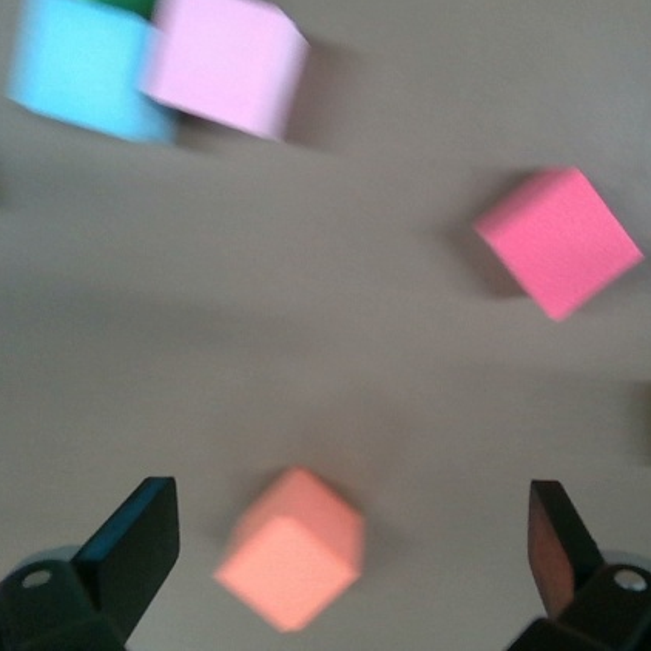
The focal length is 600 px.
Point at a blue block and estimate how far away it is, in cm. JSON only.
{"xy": [82, 50], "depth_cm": 31.5}
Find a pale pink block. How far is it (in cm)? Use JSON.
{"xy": [298, 542], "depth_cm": 35.9}
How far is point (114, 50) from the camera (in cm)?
31.4
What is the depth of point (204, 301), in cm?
40.0
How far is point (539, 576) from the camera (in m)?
0.141
